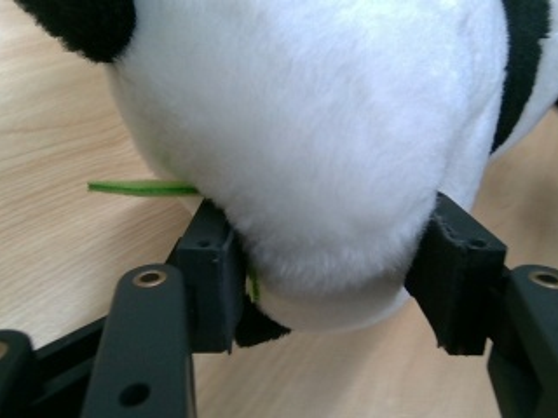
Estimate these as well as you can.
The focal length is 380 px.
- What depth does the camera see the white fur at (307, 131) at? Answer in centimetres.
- 8.4 centimetres.
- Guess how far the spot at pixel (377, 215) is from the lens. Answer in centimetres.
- 9.2 centimetres.
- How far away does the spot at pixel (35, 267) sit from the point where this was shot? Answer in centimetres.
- 14.8 centimetres.
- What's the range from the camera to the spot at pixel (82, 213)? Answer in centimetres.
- 16.6 centimetres.
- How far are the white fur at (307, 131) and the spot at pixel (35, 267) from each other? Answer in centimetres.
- 12.6 centimetres.
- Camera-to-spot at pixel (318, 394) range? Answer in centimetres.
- 16.2 centimetres.
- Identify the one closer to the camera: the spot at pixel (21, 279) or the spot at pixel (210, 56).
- The spot at pixel (210, 56).
